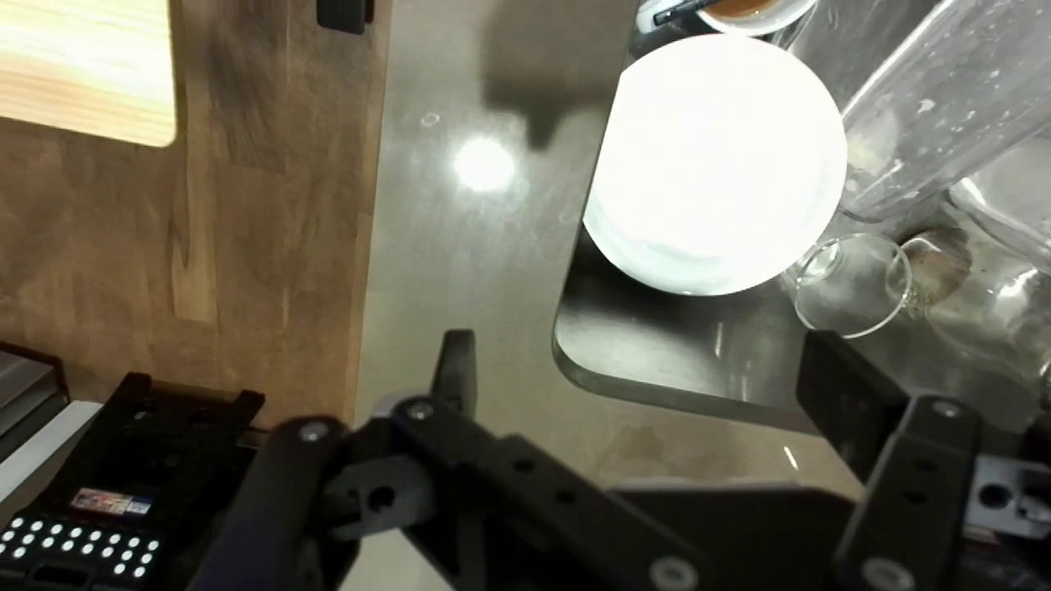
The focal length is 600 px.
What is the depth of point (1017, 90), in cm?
30.4
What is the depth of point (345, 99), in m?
1.126
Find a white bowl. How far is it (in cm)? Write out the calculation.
Location: (720, 169)
Opposite edges: (688, 294), (755, 40)
Apparent size = √((755 - 688)² + (294 - 40)²) = 263 px
Real size ≈ 15.8 cm
Distance = focal length · real size / apparent size = 600 · 15.8 / 263 = 36.0 cm
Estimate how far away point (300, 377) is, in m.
1.410
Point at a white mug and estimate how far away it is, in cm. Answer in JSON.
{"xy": [753, 25], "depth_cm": 34.0}
